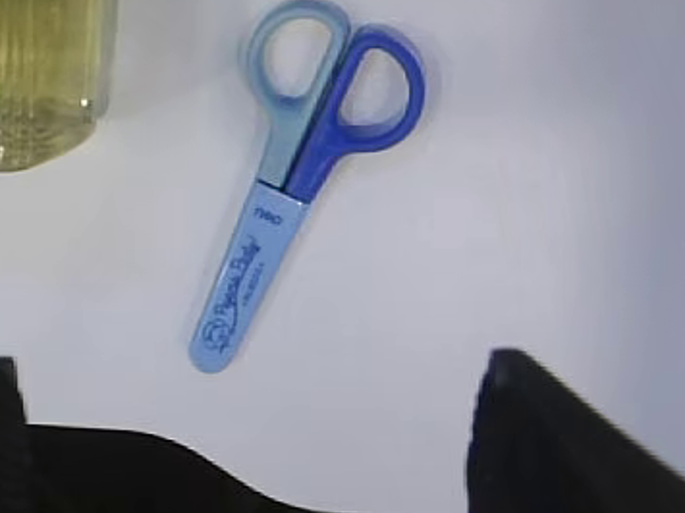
The blue scissors at [300, 168], relative to the gripper: left side or right side?
=> right
The blue scissors at [300, 168]: still ahead of the fingertips after they advance 0.3 metres in the direction they face?
=> No
